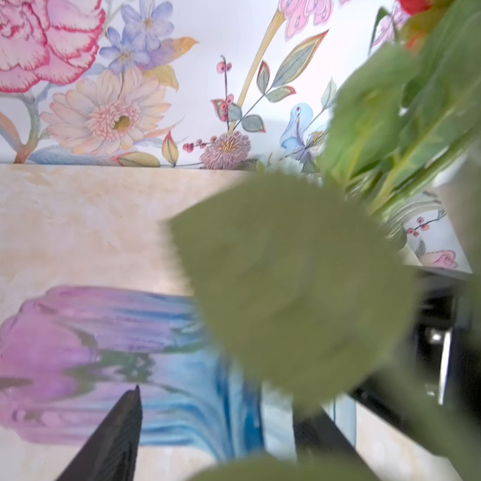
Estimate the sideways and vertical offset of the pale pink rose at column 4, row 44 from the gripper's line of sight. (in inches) left 7.1 / up 4.8
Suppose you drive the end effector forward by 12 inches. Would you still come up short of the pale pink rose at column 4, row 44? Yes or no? No
